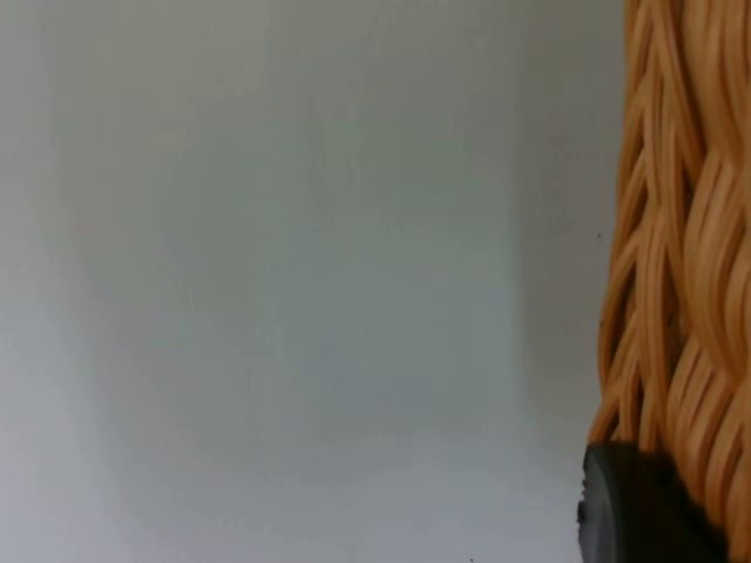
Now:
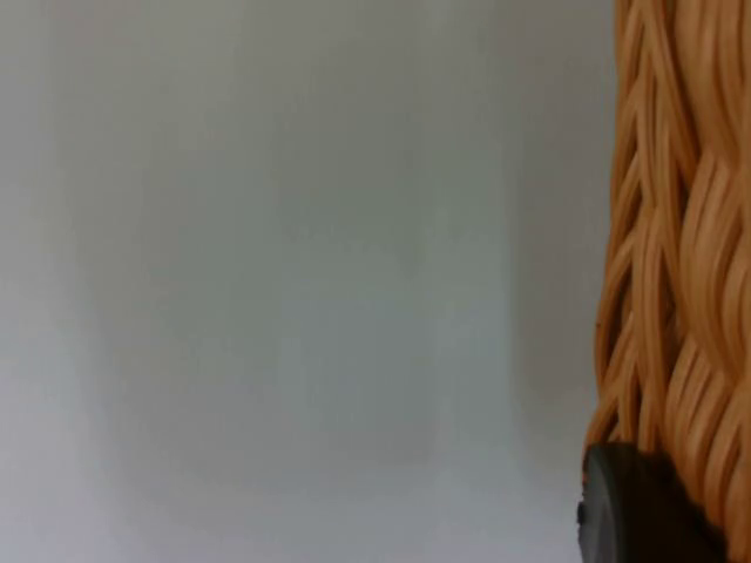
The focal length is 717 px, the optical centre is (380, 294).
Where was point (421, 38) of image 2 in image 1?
[416, 55]
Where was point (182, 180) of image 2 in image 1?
[197, 189]
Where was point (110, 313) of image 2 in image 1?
[133, 313]
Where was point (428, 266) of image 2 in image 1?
[427, 267]
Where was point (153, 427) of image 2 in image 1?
[173, 418]
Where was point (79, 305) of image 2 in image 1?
[104, 305]
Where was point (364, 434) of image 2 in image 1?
[370, 426]
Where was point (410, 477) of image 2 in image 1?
[414, 468]
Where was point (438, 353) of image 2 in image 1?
[438, 349]
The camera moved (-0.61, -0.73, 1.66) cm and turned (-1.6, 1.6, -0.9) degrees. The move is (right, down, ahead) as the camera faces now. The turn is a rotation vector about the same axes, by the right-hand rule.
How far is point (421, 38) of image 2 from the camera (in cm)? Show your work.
Match in image 1: (416, 55)
Lens distortion: small
With the camera's turn undone = (416, 55) rotated by (1.6, -1.6, 0.9) degrees = (400, 33)
Parallax in x = 400 − 421 = -21 px
Pixels from centre = 400 − 380 = 20 px
Depth = (focal length × move right − pixels from centre × move ahead) / parallax = (717 × (-0.61) − 20 × 1.66) / (-21) = (-437.37 − 33.2) / (-21) = -470.57 / (-21) = 22.4 cm
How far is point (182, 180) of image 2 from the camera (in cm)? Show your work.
Match in image 1: (197, 189)
Lens distortion: small
With the camera's turn undone = (197, 189) rotated by (1.6, -1.6, 0.9) degrees = (176, 165)
Parallax in y = 165 − 180 = -15 px
Pixels from centre = 165 − 294 = -129 px
Depth = (focal length × move down − pixels from centre × move ahead) / parallax = (717 × (-0.73) − (-129) × 1.66) / (-15) = (-523.41 − (-214.14)) / (-15) = -309.27 / (-15) = 20.6 cm
